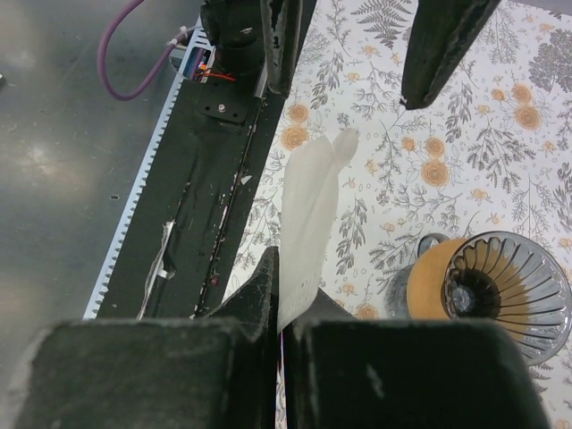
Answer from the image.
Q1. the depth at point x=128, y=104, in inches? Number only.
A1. 19.3

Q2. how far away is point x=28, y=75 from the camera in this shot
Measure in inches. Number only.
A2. 19.4

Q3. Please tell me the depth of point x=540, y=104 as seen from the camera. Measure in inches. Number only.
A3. 20.9

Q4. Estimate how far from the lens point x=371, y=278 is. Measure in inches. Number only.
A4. 17.6

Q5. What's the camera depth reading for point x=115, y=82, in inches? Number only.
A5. 19.5

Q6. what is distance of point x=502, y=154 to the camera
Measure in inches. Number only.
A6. 19.9

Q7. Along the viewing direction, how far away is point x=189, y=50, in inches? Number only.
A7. 20.4

